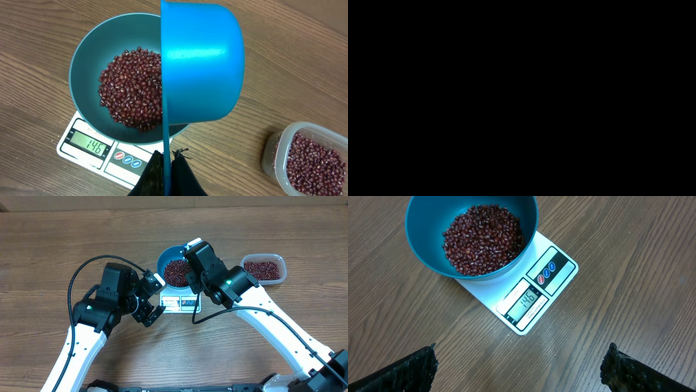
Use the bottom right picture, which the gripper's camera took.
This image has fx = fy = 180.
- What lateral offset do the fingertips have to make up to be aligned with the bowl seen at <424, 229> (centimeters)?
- Left: 13.8 cm.
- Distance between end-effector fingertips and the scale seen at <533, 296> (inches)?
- 7.5 in.
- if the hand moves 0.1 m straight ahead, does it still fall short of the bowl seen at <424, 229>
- Yes.
